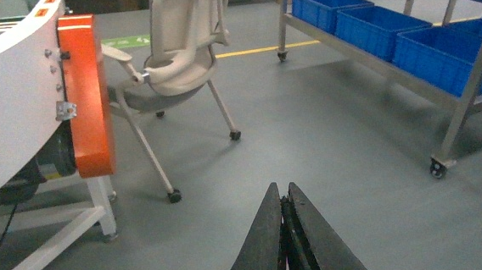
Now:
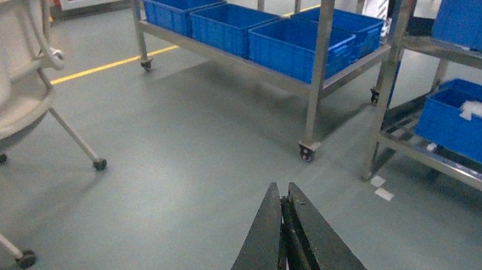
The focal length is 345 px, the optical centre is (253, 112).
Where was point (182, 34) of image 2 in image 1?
[325, 30]
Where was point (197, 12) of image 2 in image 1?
[344, 10]
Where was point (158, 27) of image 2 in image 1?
[302, 21]
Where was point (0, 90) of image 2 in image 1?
[189, 54]
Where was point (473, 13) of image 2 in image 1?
out of view
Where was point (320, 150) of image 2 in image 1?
[453, 169]
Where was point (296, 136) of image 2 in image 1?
[427, 149]
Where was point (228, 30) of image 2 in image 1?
[375, 31]
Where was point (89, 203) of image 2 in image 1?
[223, 166]
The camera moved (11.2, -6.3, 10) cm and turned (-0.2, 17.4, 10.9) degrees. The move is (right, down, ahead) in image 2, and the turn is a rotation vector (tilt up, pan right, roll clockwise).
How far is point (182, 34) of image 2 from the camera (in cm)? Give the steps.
In image 1: (325, 30)
Lens distortion: small
Without the rotation = (325, 30) rotated by (0.2, -17.4, -10.9) degrees = (203, 27)
Shift in x = 203 - 182 = 21 px
Pixels from centre = 203 - 253 = -50 px
Depth = (focal length * move right - pixels from centre * move ahead) / shift = (345 * 11.2 - (-50) * 10) / 21 = (3864 - (-500)) / 21 = 4364 / 21 = 207.8 cm
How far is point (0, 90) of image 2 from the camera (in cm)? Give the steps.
In image 1: (189, 54)
Lens distortion: small
Without the rotation = (189, 54) rotated by (0.2, -17.4, -10.9) degrees = (59, 71)
Shift in x = 59 - 0 = 59 px
Pixels from centre = 59 - 253 = -194 px
Depth = (focal length * move right - pixels from centre * move ahead) / shift = (345 * 11.2 - (-194) * 10) / 59 = (3864 - (-1940)) / 59 = 5804 / 59 = 98.4 cm
